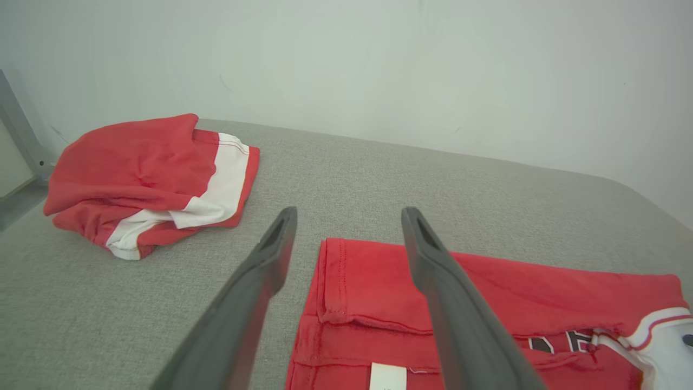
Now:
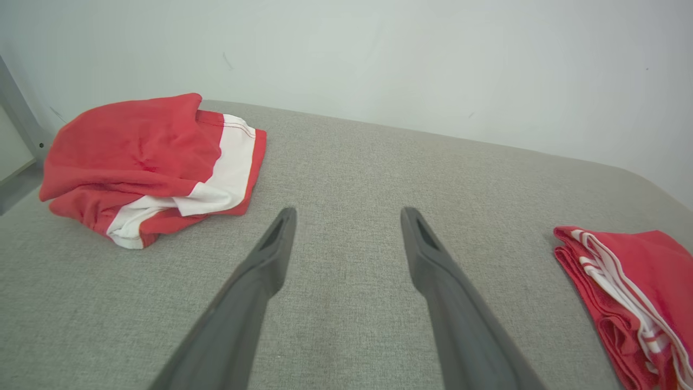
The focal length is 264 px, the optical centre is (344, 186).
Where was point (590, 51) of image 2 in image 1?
[569, 67]
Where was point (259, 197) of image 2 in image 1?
[251, 211]
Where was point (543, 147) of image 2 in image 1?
[530, 159]
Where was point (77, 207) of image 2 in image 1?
[79, 221]
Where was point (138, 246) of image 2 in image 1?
[136, 257]
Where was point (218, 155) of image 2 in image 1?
[213, 171]
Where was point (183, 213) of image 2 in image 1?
[178, 226]
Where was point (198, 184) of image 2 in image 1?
[193, 198]
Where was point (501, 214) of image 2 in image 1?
[483, 224]
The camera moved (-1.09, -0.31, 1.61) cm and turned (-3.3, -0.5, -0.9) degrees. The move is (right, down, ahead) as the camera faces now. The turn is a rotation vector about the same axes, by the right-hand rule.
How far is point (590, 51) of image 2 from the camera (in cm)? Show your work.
Match in image 1: (569, 67)
Lens distortion: too large to triangulate
Estimated depth ≈ 53.7 cm
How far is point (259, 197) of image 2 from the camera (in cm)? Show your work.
Match in image 1: (251, 211)
Lens distortion: small
Corrected for the turn = (251, 211) rotated by (3.3, 0.5, 0.9) degrees = (254, 194)
Shift in x = 254 − 259 = -5 px, too small to triangulate
Estimated depth ≈ 26.0 cm
